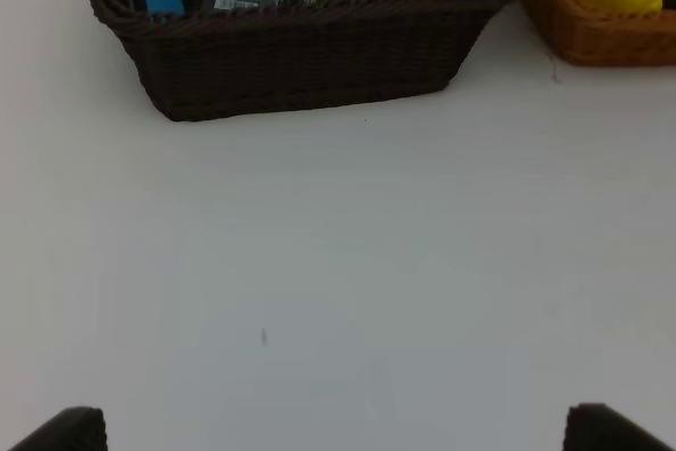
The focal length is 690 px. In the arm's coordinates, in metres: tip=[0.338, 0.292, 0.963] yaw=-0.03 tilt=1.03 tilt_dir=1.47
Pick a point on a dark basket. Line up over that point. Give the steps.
Dark basket: at (310, 60)
Going straight down, the gripper lands: below the picture
Offset right in the picture: about 0.019 m
Offset up in the picture: about 0.361 m
Picture right, in the arm's axes = (cos(yaw), sin(yaw)) = (cos(-0.03), sin(-0.03)) = (1.000, -0.030)
Picture up, in the arm's axes = (-sin(yaw), cos(yaw)) = (0.030, 1.000)
Move = offset right * picture right + offset up * picture up = 0.019 * (1.000, -0.030) + 0.361 * (0.030, 1.000) = (0.030, 0.360) m
Target = tip + move = (0.338, 0.292) + (0.030, 0.360) = (0.368, 0.652) m
Length of the move = sqrt(0.030^2 + 0.360^2) = 0.361 m
Lined up before moving (within 0.02 m)? 0.361 >= 0.02, so no
